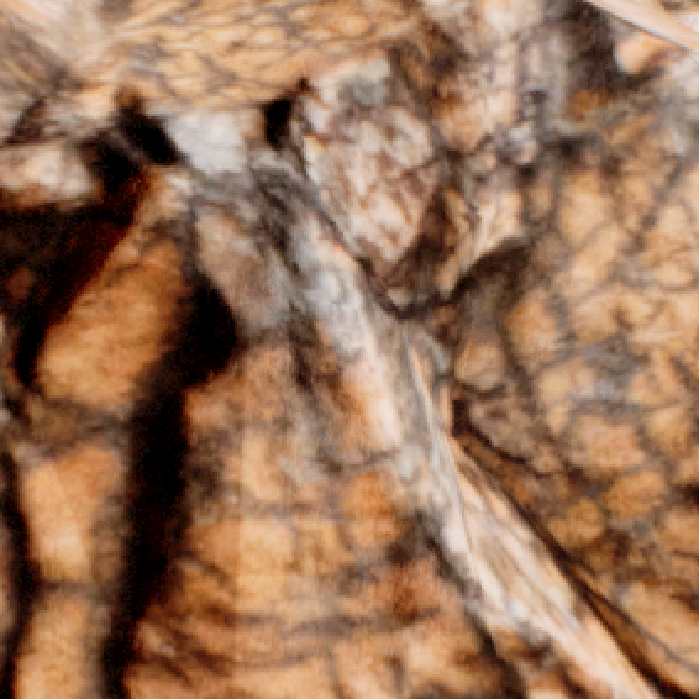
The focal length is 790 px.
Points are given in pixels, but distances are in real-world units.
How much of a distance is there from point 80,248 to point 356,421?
5.84ft

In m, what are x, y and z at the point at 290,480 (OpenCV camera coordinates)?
(-0.33, 0.69, 4.20)

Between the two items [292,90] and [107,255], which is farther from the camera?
[292,90]

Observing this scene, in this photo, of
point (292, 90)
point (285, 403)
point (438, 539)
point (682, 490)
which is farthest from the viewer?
point (682, 490)

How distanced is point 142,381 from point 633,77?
394cm

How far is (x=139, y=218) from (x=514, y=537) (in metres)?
3.14

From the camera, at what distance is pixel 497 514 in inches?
211

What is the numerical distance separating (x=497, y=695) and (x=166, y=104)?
157 inches

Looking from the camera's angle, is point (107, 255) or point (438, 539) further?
point (438, 539)

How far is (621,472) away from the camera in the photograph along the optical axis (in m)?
5.47

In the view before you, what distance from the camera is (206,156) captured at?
4.51 metres

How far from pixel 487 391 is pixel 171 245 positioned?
255cm

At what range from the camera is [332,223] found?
15.0 ft

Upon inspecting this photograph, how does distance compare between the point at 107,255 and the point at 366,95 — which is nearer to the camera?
the point at 107,255

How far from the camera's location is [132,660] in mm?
4509

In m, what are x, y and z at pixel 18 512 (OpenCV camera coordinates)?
(-1.93, 0.94, 4.45)

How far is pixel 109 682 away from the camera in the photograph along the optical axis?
4516mm

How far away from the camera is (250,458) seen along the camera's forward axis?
4.15 meters

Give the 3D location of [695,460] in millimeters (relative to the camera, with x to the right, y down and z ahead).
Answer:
(2256, 731, 5414)

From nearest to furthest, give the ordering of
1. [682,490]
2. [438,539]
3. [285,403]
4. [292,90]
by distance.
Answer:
[285,403], [438,539], [292,90], [682,490]

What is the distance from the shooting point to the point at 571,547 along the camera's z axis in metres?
5.45

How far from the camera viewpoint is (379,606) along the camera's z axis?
4399 millimetres

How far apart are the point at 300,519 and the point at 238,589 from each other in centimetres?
51
